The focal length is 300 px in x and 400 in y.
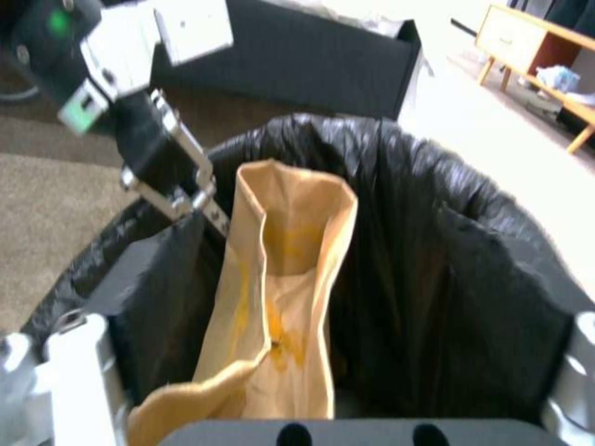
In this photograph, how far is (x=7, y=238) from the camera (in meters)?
0.535

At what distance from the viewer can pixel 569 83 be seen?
5.419ft

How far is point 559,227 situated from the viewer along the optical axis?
103.3cm

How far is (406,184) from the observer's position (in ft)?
0.575

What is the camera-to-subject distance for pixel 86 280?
0.571 ft

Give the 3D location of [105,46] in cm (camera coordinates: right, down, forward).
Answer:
(-10.0, -6.9, 15.5)

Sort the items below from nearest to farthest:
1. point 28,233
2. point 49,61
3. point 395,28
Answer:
1. point 49,61
2. point 28,233
3. point 395,28

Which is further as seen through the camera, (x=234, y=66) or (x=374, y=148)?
(x=234, y=66)

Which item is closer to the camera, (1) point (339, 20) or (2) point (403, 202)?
(2) point (403, 202)

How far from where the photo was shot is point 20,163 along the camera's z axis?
25.99 inches

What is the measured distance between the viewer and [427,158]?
0.165m

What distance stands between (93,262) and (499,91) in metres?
2.594

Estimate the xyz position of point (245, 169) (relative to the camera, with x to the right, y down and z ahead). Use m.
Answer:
(-0.036, -0.027, 0.203)

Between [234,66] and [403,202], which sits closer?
[403,202]

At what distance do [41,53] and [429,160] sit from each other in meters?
0.201

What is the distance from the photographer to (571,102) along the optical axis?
5.179ft

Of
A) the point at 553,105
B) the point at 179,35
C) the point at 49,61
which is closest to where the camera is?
the point at 49,61

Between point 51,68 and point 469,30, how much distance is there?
4540mm

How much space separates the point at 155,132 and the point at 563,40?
92.36 inches

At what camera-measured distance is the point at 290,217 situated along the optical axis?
21.4cm

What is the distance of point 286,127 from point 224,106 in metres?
0.579

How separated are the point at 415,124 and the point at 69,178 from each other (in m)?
0.809

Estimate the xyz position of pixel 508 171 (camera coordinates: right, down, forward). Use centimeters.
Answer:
(87.5, -16.1, 124.7)
